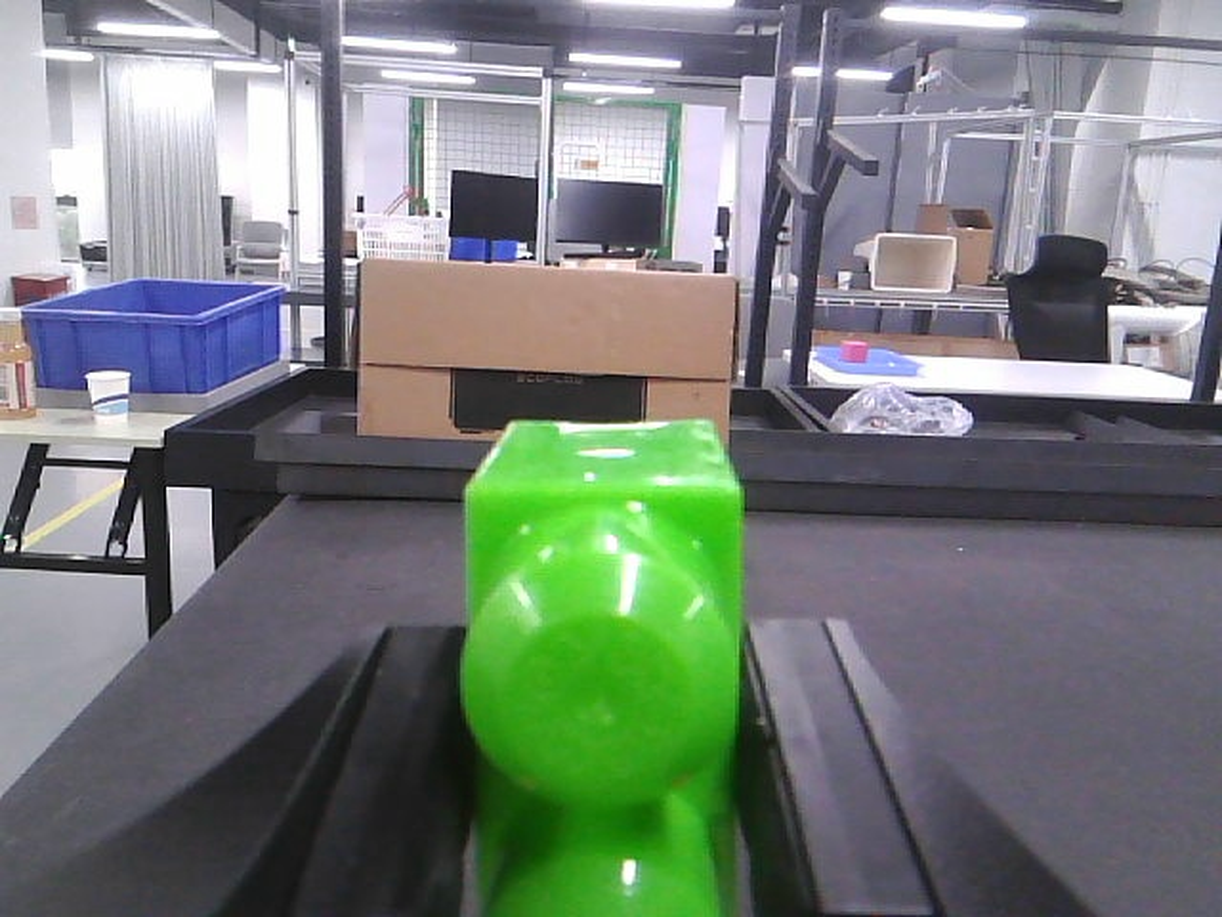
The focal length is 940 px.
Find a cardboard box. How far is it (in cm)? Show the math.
Pixel: (472, 348)
Opposite edges: (362, 348), (732, 357)
Size in the image = √((732 - 362)² + (357 - 348)²) = 370 px
Physical size ≈ 43.8 cm
Depth = focal length × physical size / size in the image = 940 × 43.8 / 370 = 111.3 cm
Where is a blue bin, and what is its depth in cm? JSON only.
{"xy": [188, 335], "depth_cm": 162.2}
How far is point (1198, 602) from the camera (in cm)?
93.0
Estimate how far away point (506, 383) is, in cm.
112.1
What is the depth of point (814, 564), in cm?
99.0
